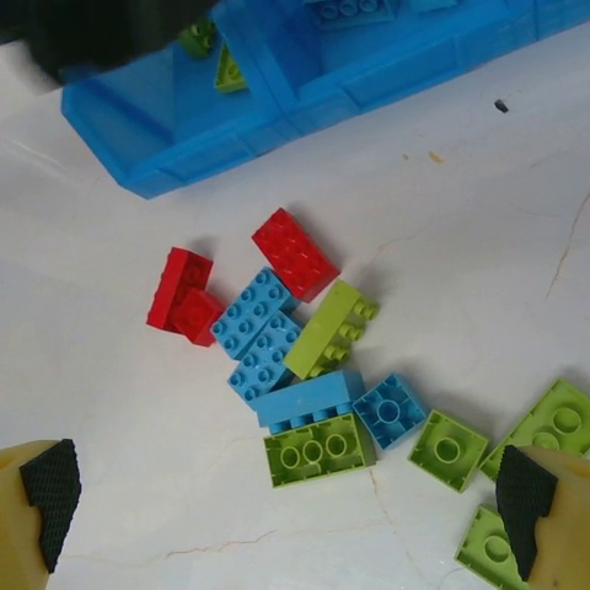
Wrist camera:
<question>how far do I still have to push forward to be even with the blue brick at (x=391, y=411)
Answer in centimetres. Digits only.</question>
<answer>15.1</answer>
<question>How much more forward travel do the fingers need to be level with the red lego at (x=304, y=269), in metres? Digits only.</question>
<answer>0.230</answer>
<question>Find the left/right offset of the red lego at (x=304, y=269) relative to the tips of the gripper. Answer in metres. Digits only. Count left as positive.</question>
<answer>-0.012</answer>
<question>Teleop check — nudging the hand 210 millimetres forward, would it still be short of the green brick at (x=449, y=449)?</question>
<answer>no</answer>
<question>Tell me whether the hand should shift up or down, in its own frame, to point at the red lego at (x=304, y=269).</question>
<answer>down</answer>
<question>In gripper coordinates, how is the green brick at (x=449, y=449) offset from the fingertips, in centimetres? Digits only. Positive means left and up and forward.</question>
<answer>[-8.7, -11.7, 12.4]</answer>
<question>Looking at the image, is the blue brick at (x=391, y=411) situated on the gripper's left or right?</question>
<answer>right</answer>
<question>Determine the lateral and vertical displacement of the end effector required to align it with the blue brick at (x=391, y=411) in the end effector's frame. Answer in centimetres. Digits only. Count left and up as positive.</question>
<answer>[-6.1, -11.3]</answer>
